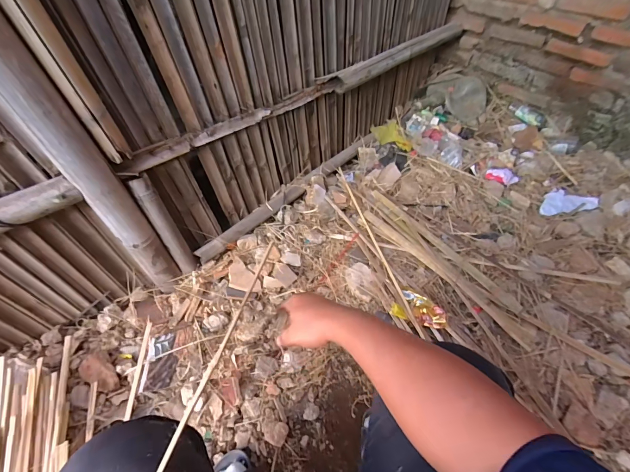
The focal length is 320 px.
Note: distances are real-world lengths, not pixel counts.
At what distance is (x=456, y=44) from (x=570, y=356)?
138.4 centimetres

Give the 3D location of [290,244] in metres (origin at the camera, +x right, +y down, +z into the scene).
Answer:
(-0.075, 0.026, 0.985)

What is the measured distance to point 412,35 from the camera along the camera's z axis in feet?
4.081

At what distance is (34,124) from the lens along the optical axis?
52.8cm

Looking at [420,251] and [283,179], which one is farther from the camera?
[283,179]

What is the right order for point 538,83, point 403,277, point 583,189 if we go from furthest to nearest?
point 538,83
point 583,189
point 403,277

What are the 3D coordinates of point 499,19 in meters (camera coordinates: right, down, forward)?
(0.764, -0.896, 1.324)

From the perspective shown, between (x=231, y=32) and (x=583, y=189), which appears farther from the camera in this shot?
(x=583, y=189)

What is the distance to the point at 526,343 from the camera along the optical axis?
80.8 centimetres

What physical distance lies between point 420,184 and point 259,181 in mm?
584

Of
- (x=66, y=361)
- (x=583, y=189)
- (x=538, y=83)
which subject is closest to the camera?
(x=66, y=361)

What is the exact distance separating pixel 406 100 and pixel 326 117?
55.2 cm

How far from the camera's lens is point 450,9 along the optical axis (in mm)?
1424

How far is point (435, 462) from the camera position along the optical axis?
323 mm

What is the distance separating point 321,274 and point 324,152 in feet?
1.603

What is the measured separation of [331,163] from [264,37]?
494mm

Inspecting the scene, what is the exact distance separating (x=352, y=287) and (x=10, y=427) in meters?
0.799

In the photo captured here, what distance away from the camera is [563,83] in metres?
1.266

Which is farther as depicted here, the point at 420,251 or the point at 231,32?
the point at 420,251

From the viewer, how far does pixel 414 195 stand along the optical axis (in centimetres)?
115.1

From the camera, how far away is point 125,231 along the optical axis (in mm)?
734

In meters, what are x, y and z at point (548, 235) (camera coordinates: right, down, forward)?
(0.731, -0.001, 1.003)

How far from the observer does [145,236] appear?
2.540ft
